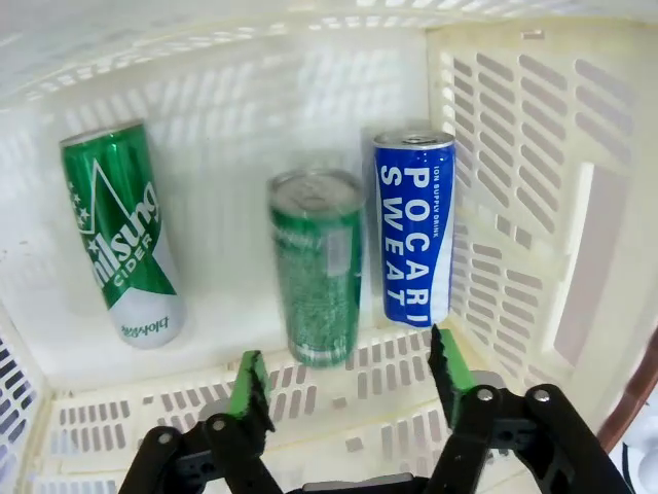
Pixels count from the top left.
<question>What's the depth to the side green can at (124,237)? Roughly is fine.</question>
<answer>Approx. 18 cm.</answer>
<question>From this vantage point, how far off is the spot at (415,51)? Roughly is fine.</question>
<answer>Approx. 22 cm.</answer>
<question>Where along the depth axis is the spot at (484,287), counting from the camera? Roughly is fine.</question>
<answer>Approx. 23 cm.</answer>
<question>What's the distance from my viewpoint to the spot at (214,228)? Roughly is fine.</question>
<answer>Approx. 24 cm.</answer>
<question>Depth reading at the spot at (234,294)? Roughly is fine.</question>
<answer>Approx. 27 cm.</answer>
